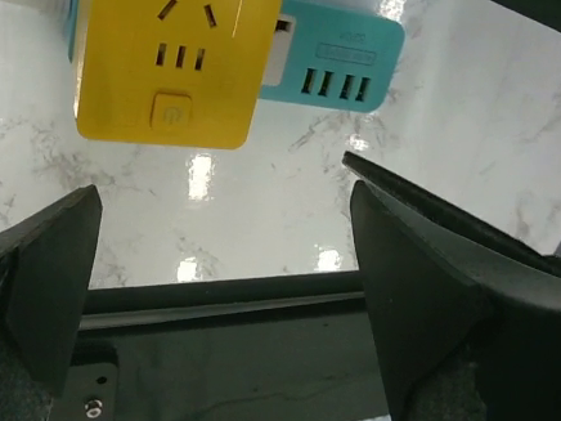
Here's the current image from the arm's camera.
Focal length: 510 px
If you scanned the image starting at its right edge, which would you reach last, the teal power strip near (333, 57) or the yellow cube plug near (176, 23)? the yellow cube plug
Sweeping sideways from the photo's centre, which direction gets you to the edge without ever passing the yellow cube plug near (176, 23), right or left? right
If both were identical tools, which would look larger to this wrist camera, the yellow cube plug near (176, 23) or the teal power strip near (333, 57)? the yellow cube plug
